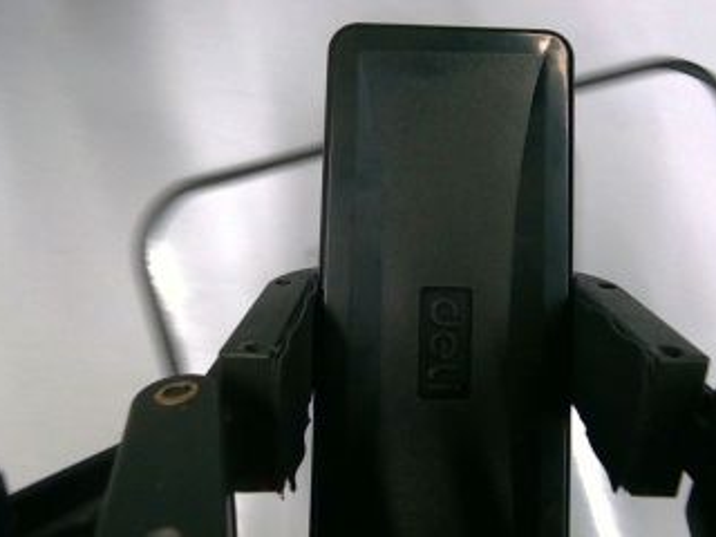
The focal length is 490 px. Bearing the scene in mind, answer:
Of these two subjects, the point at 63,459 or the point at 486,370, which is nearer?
the point at 486,370

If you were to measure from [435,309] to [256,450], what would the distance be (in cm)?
3.4

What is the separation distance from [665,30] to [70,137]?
6.41 inches

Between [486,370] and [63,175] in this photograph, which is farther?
[63,175]

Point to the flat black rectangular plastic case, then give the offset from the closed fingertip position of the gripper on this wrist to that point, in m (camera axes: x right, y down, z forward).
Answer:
(444, 278), offset (-0.002, -0.005, -0.032)

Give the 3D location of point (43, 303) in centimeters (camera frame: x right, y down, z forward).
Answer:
(-7.6, 0.8, 12.2)

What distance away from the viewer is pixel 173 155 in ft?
0.41

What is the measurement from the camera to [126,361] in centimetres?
12.1

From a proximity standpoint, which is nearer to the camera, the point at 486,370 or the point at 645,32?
the point at 486,370

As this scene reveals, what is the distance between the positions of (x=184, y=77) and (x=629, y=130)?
11.8 centimetres

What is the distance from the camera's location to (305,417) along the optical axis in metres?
0.08

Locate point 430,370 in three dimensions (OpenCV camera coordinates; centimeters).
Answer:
(1.2, 1.6, 7.8)

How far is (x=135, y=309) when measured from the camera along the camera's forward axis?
12.2 centimetres

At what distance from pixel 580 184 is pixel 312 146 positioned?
7.1 cm

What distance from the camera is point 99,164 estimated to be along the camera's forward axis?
124 mm

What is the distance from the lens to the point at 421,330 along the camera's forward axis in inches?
3.10

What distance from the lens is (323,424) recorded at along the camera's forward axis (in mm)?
80

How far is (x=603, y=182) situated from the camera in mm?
126
